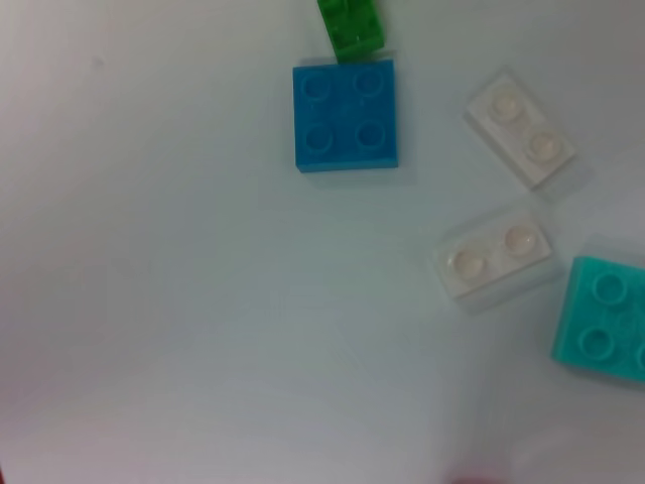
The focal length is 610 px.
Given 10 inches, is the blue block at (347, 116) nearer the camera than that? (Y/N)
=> Y.
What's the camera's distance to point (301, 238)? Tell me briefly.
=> Looks like 7.5 inches.
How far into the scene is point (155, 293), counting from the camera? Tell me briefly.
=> 7.7 inches, roughly.
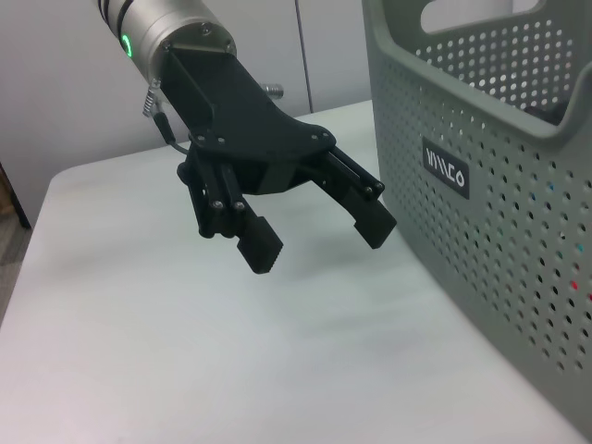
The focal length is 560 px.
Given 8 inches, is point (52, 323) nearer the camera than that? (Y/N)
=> N.
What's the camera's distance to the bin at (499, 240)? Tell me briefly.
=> Looks like 11.3 inches.
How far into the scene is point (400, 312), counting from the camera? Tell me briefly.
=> 14.6 inches, roughly.
